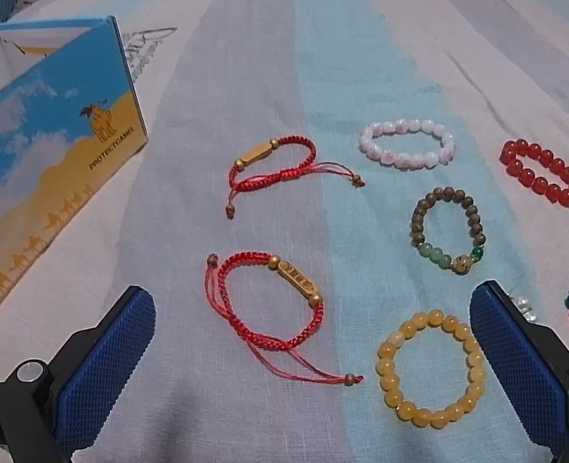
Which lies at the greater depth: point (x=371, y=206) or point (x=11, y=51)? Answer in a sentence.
Of point (x=371, y=206) and point (x=11, y=51), the one with the larger depth is point (x=11, y=51).
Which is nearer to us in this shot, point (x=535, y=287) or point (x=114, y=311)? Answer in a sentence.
Weighing point (x=535, y=287) against point (x=114, y=311) for camera distance, the nearer is point (x=114, y=311).
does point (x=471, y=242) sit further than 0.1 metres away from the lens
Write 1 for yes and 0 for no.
1
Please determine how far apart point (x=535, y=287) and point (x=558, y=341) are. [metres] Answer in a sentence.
Between point (x=535, y=287) and point (x=558, y=341), the distance is 0.178 metres.
